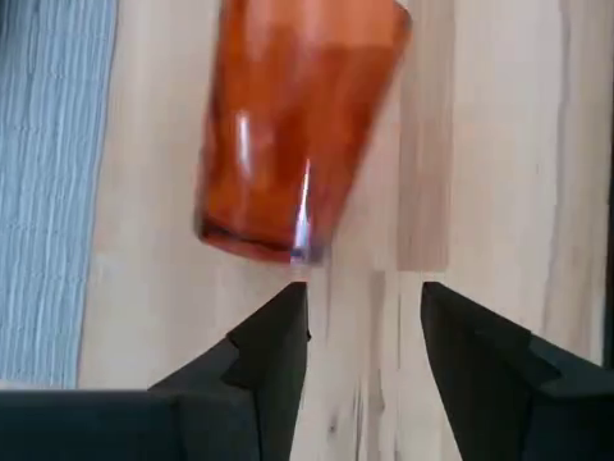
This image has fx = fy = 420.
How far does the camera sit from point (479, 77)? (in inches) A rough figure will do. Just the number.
9
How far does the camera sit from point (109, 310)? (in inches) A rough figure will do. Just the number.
9
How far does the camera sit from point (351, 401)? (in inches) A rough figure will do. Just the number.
9
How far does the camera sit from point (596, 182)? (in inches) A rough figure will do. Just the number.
9
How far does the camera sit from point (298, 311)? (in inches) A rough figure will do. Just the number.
3
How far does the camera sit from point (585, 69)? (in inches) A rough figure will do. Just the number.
9
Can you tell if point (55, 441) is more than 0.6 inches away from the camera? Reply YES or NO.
YES
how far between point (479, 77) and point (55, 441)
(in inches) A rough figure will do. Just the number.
10
